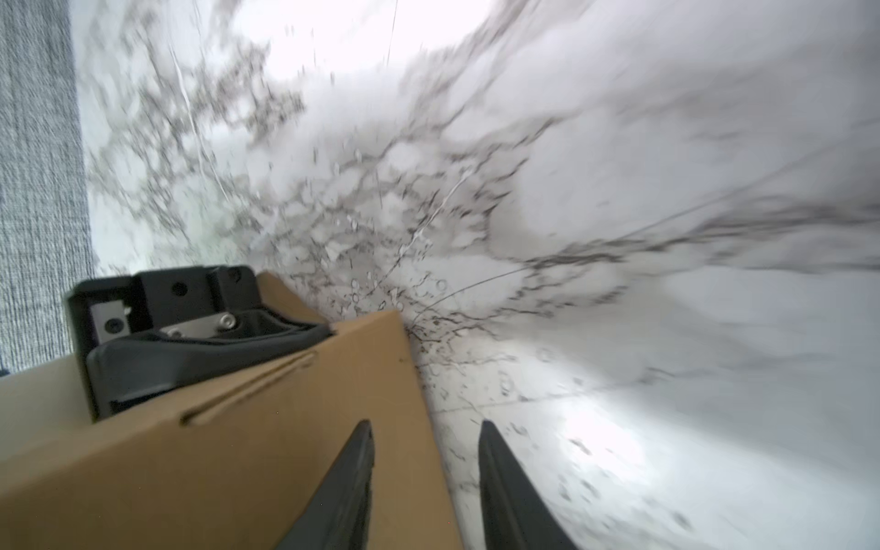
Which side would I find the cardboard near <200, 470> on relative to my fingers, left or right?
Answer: left
